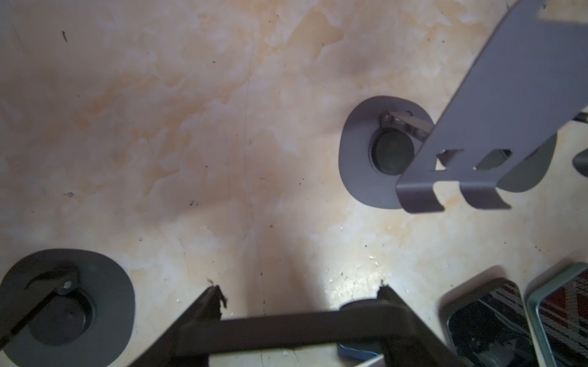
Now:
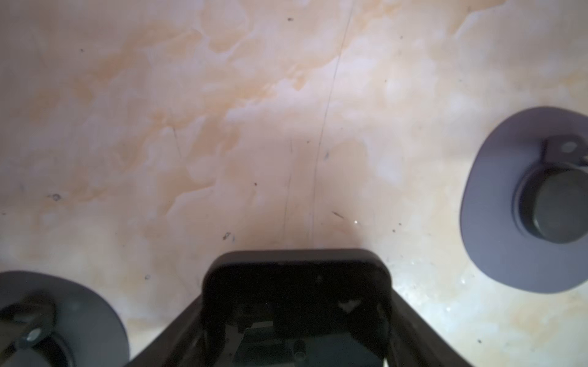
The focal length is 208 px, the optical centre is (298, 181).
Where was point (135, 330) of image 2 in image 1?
[136, 277]
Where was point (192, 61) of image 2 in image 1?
[154, 94]
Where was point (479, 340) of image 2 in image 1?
[365, 245]
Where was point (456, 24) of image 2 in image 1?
[316, 53]
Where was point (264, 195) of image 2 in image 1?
[213, 173]
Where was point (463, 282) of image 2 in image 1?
[349, 209]
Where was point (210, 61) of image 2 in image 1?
[166, 93]
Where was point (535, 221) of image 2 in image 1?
[379, 164]
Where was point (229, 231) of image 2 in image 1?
[193, 200]
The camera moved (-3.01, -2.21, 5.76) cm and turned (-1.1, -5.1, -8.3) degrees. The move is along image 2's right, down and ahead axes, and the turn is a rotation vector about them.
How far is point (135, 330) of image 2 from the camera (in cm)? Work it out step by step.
In image 1: (136, 277)
Lens distortion: small, but non-square pixels can throw off triangulation
Depth: about 9.8 cm
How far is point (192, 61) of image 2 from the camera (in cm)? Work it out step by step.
In image 1: (154, 94)
Lens distortion: small, but non-square pixels can throw off triangulation
Depth: about 8.9 cm
